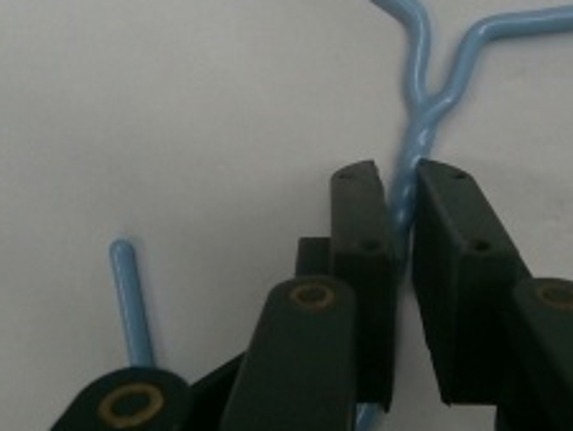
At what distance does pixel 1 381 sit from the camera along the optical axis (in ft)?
0.406

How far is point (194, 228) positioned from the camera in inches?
4.63

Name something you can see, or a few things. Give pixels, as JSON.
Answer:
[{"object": "blue hanger", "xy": [418, 72]}]

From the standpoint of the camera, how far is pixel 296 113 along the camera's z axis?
114 millimetres

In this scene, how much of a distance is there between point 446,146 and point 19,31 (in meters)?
0.096

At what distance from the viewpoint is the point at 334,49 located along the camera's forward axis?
113mm

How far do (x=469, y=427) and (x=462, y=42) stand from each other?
3.03 inches

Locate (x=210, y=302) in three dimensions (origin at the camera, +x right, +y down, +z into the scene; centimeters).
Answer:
(-1.5, 1.8, 11.7)

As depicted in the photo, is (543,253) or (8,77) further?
(8,77)

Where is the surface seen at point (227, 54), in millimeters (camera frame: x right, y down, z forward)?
(-12, -34, 117)

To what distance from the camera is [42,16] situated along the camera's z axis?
125 mm

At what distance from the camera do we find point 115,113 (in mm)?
121

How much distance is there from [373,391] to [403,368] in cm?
3.5

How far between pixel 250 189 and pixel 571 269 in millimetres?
66

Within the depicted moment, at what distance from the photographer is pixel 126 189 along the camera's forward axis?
120 millimetres

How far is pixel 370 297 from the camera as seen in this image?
0.074 m
